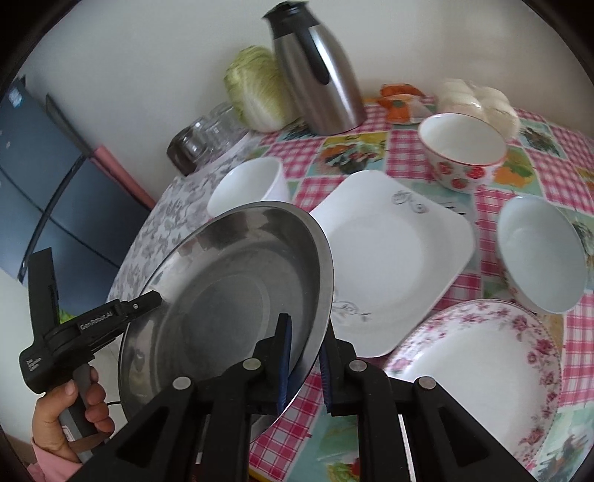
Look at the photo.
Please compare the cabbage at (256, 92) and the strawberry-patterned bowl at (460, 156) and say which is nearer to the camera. strawberry-patterned bowl
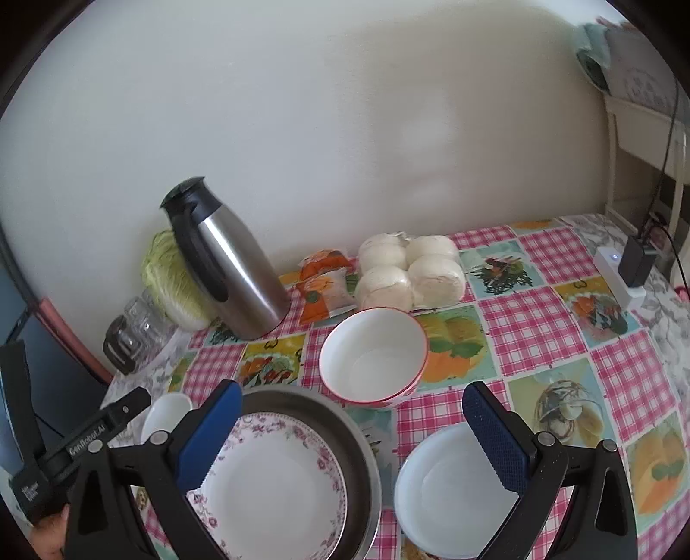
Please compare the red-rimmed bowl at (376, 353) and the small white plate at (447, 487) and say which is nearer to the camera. small white plate
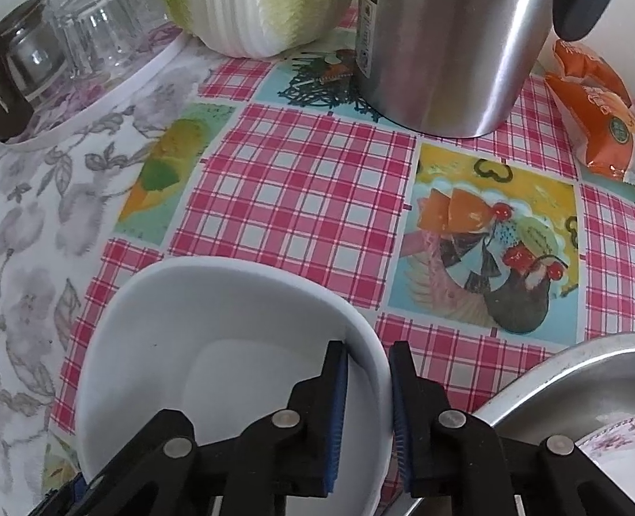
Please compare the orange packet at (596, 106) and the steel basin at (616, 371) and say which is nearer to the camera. steel basin
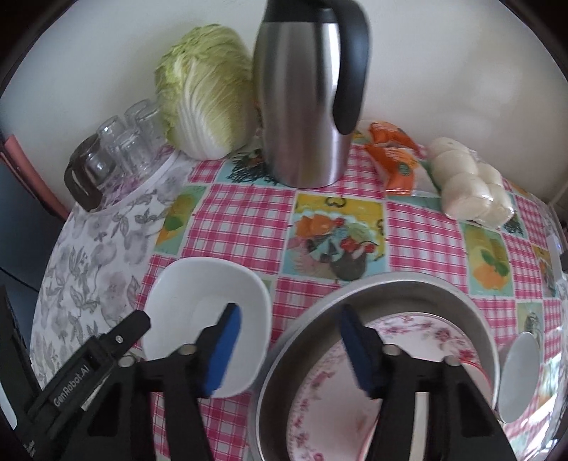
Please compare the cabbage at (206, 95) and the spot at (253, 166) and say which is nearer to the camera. cabbage at (206, 95)
